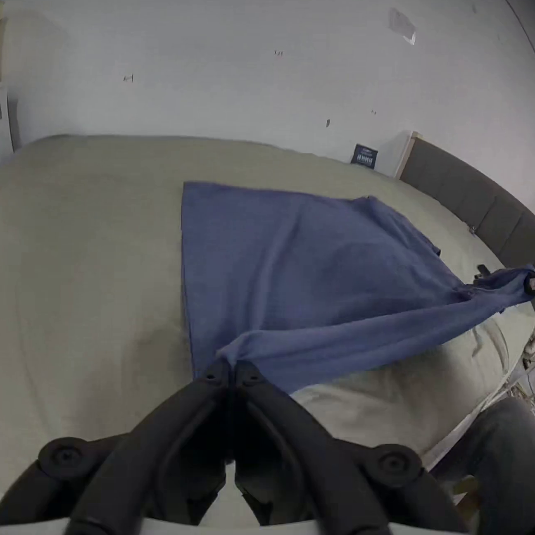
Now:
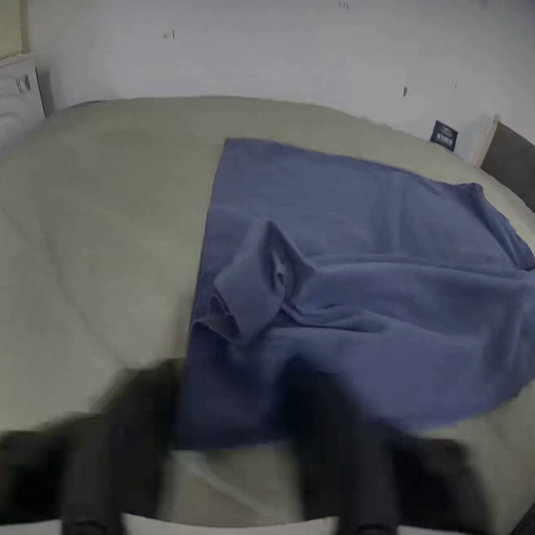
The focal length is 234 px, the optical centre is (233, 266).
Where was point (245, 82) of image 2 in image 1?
[193, 122]
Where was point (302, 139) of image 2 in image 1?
[237, 179]
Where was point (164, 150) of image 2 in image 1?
[143, 191]
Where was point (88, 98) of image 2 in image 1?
[54, 132]
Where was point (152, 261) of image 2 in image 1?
[158, 257]
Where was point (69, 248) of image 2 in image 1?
[102, 253]
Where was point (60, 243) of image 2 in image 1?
[93, 251]
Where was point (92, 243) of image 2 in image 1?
[117, 250]
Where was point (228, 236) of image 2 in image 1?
[196, 244]
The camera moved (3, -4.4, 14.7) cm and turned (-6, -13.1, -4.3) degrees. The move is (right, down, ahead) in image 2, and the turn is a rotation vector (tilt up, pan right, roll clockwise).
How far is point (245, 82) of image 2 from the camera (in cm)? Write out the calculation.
Same point in image 1: (193, 122)
Lens distortion: too large to triangulate
Estimated depth ≈ 71.6 cm
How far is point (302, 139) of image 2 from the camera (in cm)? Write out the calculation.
Same point in image 1: (237, 179)
Lens distortion: too large to triangulate
Estimated depth ≈ 35.1 cm
